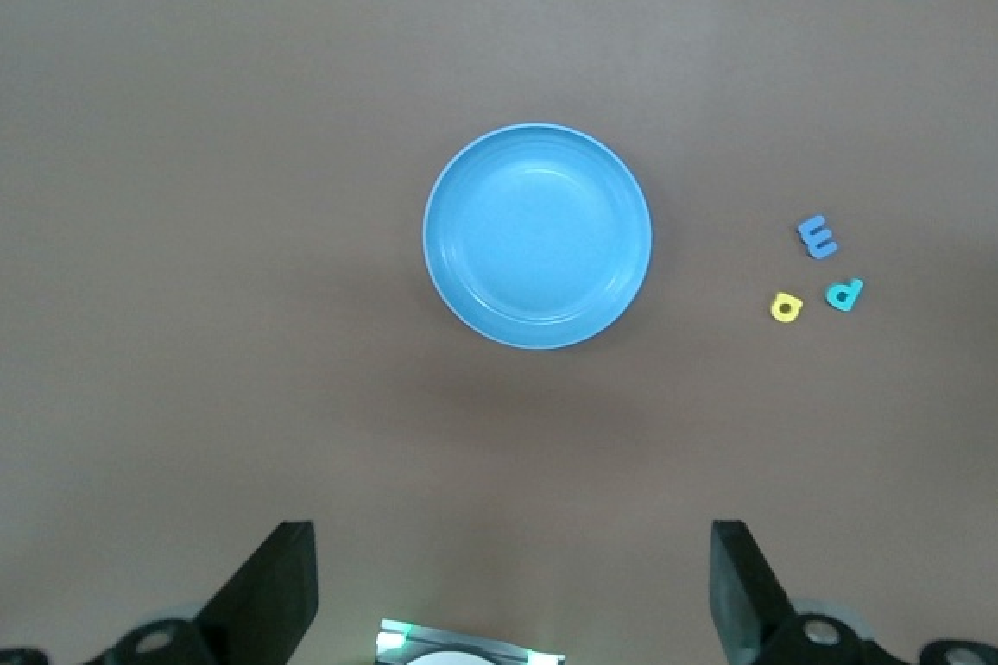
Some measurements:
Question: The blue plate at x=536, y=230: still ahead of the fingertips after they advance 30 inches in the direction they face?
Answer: Nope

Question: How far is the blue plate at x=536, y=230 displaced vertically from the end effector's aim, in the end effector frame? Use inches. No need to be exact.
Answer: up 3

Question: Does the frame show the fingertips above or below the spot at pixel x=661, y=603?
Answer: Above

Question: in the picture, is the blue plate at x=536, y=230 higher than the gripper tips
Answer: Yep

